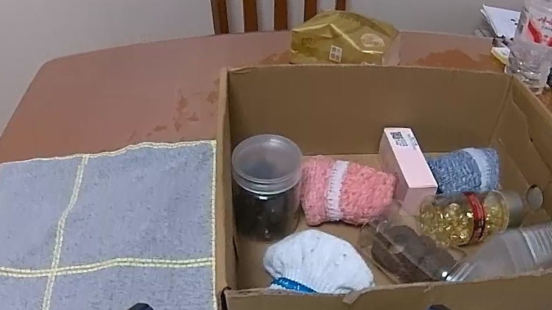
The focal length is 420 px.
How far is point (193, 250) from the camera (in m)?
0.332
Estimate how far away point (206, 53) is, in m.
0.553
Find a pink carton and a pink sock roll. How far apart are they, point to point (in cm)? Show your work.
Pink carton: pixel (402, 157), depth: about 35.8 cm
Pink sock roll: pixel (349, 193), depth: about 33.3 cm
Gap in the image plane: about 6.1 cm
Depth gap = 35.8 - 33.3 = 2.5 cm
Total distance = sqrt(gap in the image plane^2 + depth gap^2) = sqrt(6.1^2 + 2.5^2) = 6.6 cm
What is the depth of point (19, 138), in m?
0.426
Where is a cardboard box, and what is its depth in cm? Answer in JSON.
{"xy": [333, 111], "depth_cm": 36.7}
